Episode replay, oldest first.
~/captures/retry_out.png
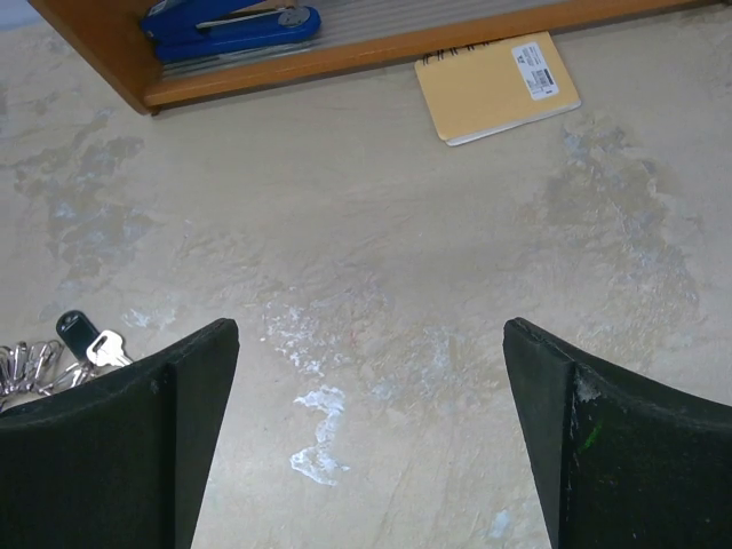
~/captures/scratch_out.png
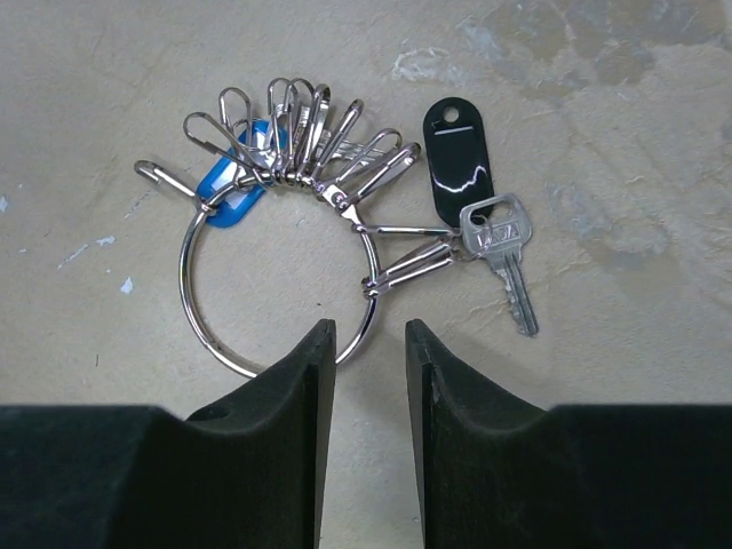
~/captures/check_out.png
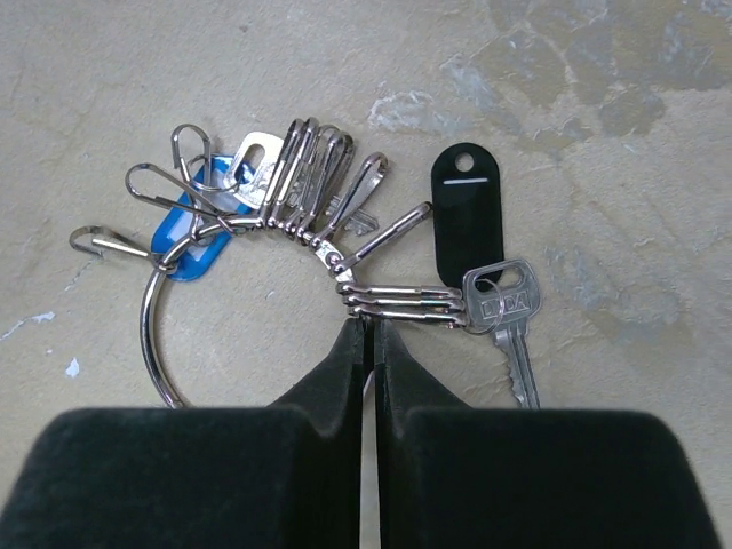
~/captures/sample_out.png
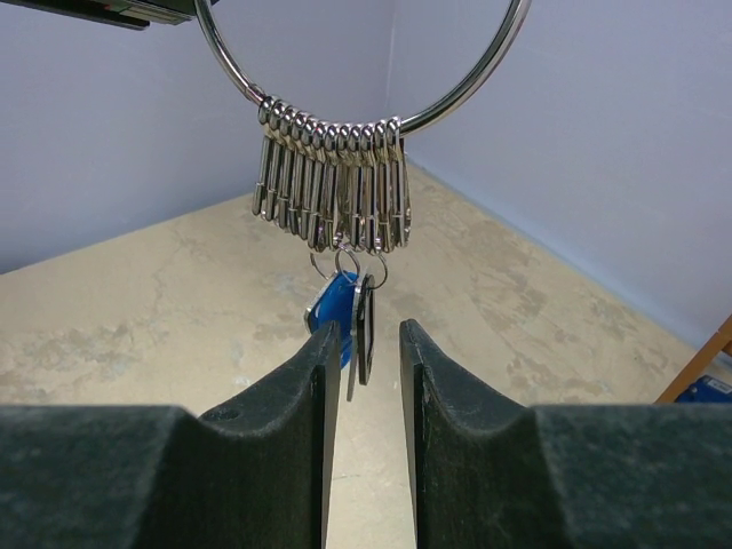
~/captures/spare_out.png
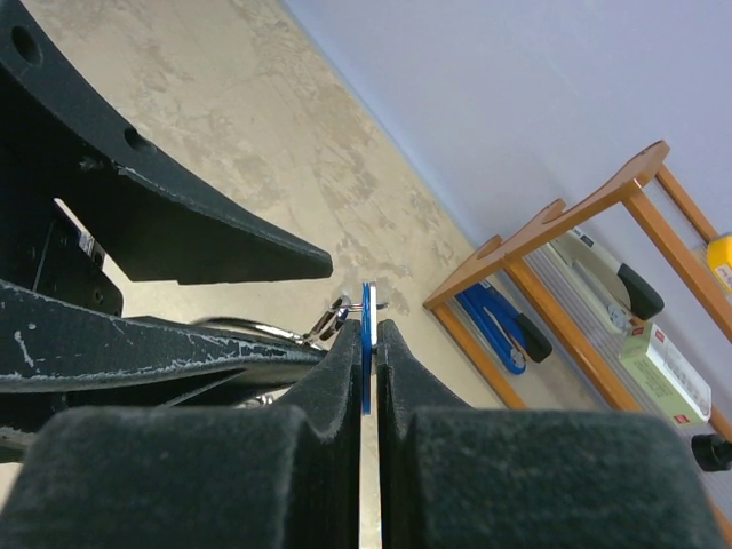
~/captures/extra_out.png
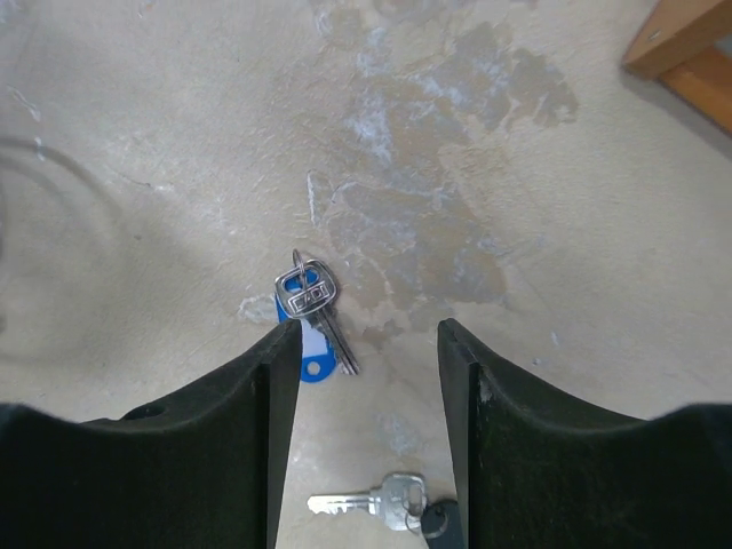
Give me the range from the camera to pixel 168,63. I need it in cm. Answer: The depth is 18.5 cm.
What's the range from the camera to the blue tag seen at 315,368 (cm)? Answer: The camera is 19.6 cm from the blue tag seen at 315,368.
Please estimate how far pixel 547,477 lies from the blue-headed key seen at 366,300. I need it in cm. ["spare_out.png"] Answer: ~9.6 cm
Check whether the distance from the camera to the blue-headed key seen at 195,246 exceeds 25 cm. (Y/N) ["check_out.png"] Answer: N
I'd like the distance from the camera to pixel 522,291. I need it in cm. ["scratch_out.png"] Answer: It's 16.5 cm away.
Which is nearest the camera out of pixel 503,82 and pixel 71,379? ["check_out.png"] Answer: Pixel 503,82.
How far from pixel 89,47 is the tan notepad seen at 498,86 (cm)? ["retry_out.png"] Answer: About 30.1 cm apart.
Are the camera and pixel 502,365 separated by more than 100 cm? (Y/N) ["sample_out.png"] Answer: N
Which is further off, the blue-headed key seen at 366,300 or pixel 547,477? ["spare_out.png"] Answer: It's the blue-headed key seen at 366,300.
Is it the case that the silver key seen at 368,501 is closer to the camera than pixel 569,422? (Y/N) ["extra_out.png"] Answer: N
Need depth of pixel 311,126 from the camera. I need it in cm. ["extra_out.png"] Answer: About 18.9 cm from the camera.
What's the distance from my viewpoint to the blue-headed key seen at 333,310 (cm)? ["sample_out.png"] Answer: Roughly 15.1 cm from the viewpoint.
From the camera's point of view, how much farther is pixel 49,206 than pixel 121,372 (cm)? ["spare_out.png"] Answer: Pixel 49,206 is farther by 2.6 cm.
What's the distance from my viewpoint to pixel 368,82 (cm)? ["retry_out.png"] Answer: About 36.9 cm.
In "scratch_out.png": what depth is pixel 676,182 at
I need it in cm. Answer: Roughly 15.8 cm from the viewpoint.
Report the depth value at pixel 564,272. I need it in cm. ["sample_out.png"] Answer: 62.5 cm, roughly.
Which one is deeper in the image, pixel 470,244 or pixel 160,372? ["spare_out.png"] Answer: pixel 470,244
